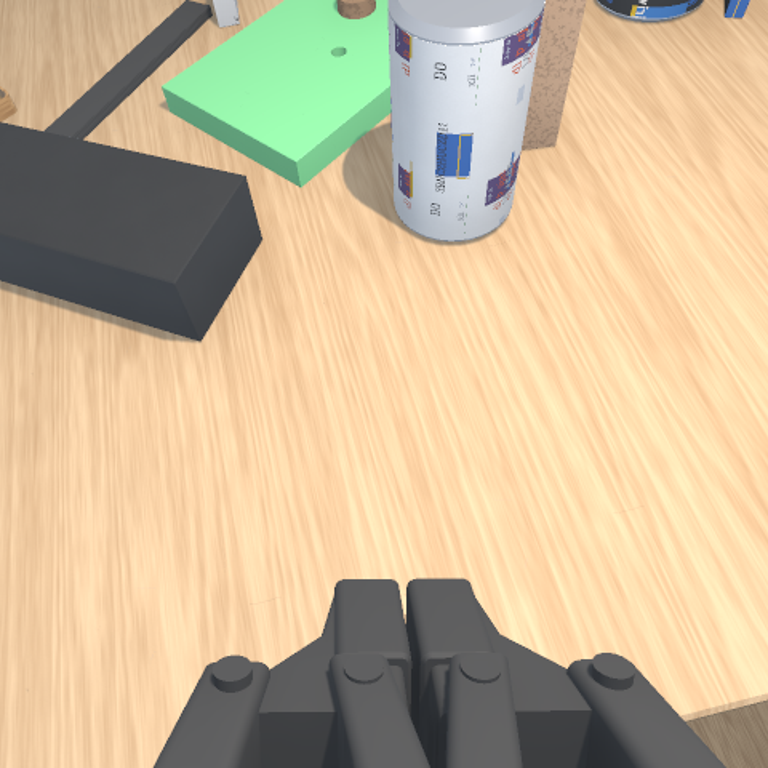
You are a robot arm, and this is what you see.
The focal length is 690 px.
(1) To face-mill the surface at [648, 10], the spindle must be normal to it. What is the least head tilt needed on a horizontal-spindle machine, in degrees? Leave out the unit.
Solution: 1
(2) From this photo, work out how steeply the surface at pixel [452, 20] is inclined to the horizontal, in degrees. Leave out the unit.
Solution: 1
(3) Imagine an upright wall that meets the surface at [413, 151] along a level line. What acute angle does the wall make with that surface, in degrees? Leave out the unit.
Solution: 0
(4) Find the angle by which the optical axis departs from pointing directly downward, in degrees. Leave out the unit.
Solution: 32
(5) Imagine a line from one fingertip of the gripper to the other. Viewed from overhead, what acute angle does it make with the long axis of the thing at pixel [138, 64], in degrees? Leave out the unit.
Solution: 59
